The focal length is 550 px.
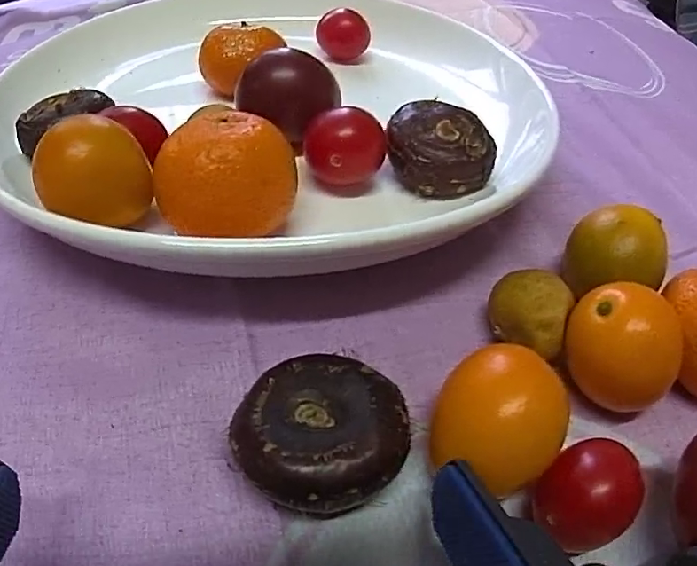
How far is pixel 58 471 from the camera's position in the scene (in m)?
0.12

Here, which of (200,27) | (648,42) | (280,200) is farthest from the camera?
(648,42)

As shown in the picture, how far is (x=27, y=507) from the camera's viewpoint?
0.11 m

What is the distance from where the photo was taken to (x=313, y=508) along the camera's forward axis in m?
0.11

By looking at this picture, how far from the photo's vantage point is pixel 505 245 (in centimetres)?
20.0

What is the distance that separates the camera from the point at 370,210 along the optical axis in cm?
19.3

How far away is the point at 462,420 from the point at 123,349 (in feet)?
0.32

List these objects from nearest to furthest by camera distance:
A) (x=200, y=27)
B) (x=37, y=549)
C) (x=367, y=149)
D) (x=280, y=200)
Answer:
(x=37, y=549)
(x=280, y=200)
(x=367, y=149)
(x=200, y=27)

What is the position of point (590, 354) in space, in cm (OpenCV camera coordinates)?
(6.7, 1.8, 13.9)

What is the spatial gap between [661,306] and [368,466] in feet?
0.32

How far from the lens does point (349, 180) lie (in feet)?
0.62

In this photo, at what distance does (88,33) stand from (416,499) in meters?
0.28

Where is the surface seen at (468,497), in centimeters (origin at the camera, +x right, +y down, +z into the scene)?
(2.5, 4.1, 10.0)

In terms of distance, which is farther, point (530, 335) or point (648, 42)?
point (648, 42)

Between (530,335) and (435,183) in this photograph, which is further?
(435,183)

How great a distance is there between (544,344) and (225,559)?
104 mm

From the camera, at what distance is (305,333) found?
16.1 centimetres

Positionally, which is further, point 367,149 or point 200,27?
point 200,27

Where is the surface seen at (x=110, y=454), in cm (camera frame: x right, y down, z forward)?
(-6.1, 4.5, 12.7)

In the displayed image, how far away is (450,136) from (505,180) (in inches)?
1.04

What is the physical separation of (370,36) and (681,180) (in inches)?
7.42

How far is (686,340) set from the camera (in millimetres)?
146

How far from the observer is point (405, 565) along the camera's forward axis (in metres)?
0.12
